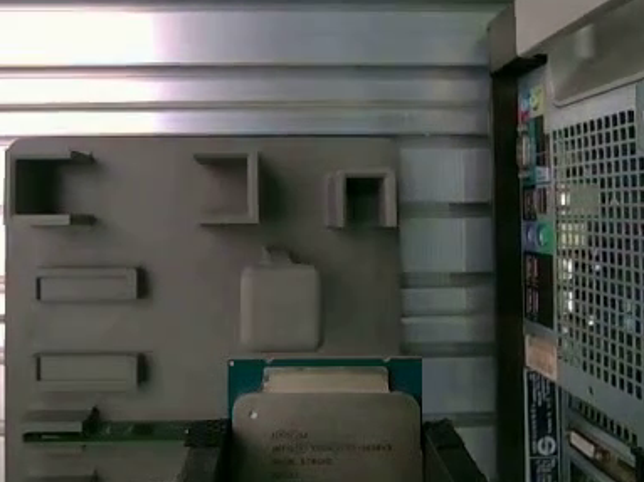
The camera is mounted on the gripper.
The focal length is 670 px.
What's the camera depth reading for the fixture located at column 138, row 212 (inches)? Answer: 14.4
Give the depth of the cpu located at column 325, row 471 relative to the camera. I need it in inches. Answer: 6.0
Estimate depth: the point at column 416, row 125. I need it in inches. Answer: 15.1
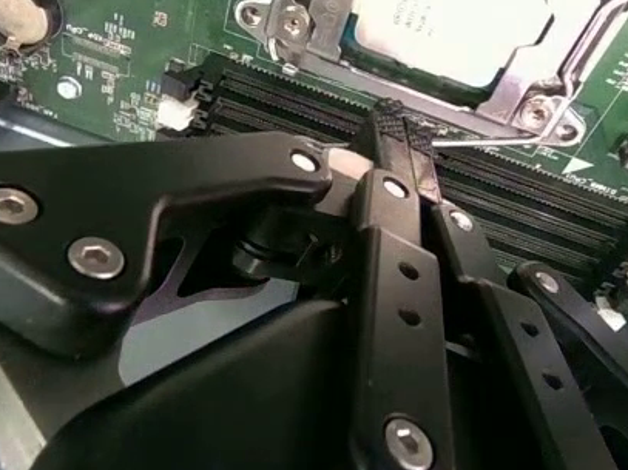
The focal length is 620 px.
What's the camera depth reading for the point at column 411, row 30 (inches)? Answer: 5.9
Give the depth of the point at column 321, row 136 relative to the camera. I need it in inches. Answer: 7.2
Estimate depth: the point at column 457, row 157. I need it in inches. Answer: 7.1
